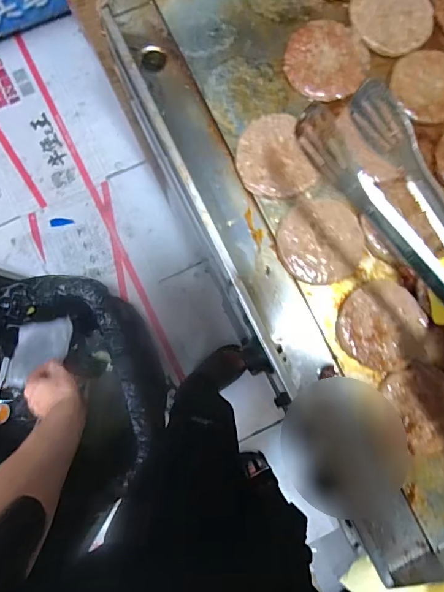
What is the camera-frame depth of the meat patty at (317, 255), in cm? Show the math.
Edges: (275, 240), (365, 240)
Real span across the view ≈ 10.5 cm
Span in pixels = 365 - 275 = 90 px
Focal length ≈ 400 px
Depth = focal length * real span / span in pixels = 400 * 10.5 / 90 = 46.7 cm
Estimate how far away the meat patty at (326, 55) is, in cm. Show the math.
Edges: (283, 60), (370, 60)
Real span across the view ≈ 10.6 cm
Span in pixels = 370 - 283 = 87 px
Depth = focal length * real span / span in pixels = 400 * 10.6 / 87 = 48.7 cm
